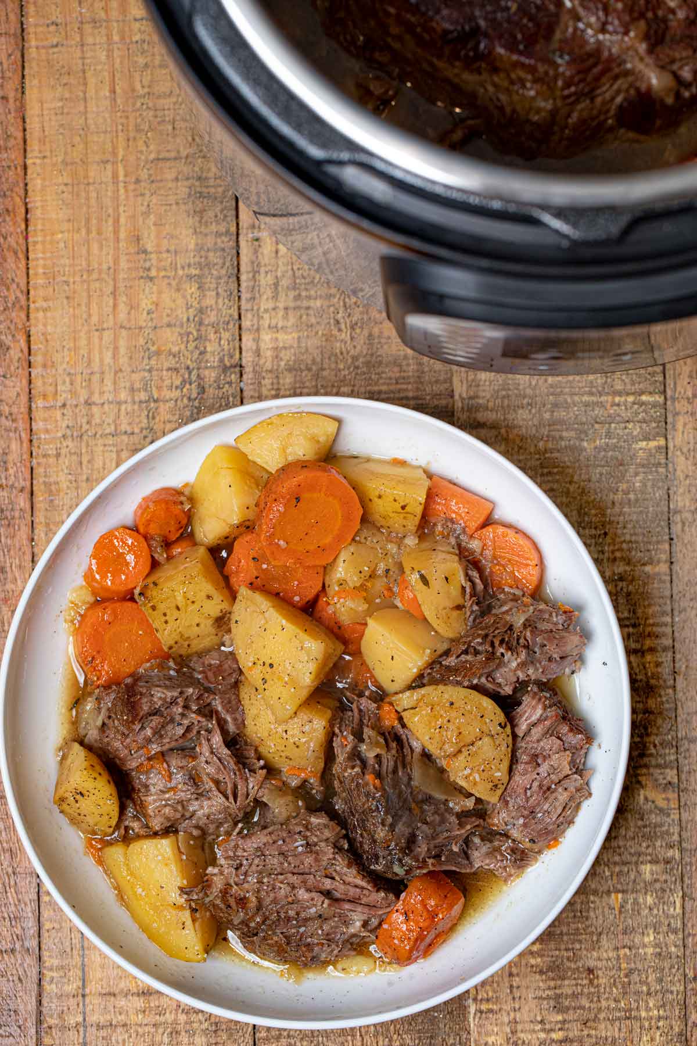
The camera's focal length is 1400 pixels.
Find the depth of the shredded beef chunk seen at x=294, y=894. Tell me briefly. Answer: Depth: 0.528m.
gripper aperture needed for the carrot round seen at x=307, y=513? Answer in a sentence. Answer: That'd be about 0.040m.
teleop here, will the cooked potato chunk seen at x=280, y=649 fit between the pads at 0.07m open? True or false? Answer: True.
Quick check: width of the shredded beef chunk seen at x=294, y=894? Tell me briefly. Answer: The shredded beef chunk seen at x=294, y=894: about 0.069m.
